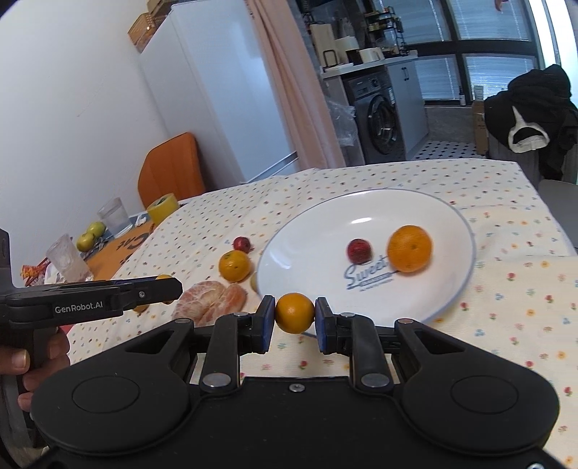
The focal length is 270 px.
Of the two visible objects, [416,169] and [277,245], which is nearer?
[277,245]

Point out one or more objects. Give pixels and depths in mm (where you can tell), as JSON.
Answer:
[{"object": "peeled citrus", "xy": [211, 302]}, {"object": "small orange fruit", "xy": [294, 312], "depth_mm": 125}]

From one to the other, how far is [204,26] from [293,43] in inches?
17.00

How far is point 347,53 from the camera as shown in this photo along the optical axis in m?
1.72

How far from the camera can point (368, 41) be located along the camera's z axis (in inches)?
83.77

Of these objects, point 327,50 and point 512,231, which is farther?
point 327,50

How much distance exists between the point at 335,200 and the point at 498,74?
2.63 m

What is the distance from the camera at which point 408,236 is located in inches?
8.79

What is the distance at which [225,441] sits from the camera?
0.125ft

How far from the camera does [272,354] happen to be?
0.22 meters

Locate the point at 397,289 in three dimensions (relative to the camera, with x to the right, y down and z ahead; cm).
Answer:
(9.0, 4.6, 23.0)

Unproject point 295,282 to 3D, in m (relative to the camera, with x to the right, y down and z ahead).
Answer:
(-0.002, 0.045, 0.272)

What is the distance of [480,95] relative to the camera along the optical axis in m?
1.80

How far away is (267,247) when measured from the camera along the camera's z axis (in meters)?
0.29

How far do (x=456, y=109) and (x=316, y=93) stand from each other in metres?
1.71

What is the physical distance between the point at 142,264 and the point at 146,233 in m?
0.21

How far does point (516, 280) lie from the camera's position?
17.6 centimetres

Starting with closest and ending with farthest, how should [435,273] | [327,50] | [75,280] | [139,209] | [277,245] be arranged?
[435,273] < [277,245] < [75,280] < [139,209] < [327,50]
